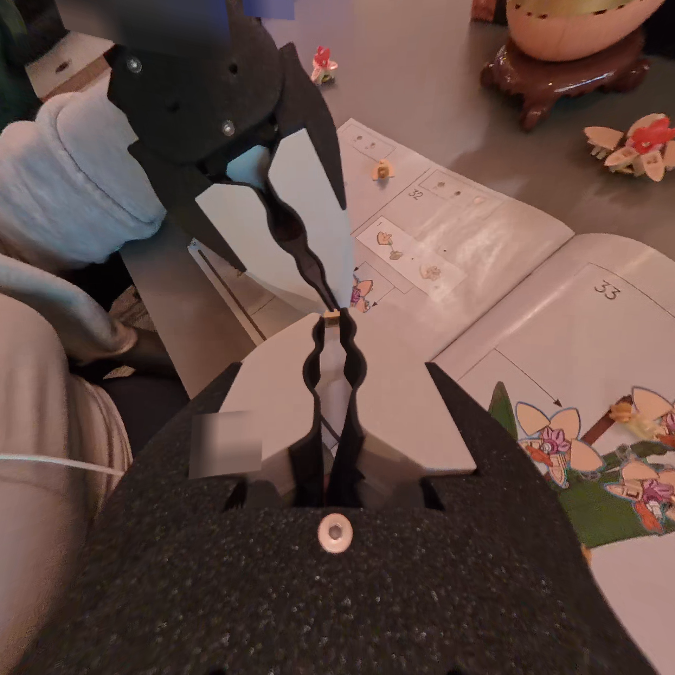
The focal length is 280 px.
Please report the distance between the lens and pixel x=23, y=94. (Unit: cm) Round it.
Approximately 53 centimetres
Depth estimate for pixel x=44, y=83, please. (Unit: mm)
Approximately 473 millimetres
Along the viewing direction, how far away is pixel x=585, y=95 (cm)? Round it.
Approximately 19 centimetres
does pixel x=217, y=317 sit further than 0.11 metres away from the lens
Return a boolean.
True
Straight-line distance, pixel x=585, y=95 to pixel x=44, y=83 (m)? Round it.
Approximately 0.76 metres
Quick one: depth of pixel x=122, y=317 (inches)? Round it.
Approximately 26 inches
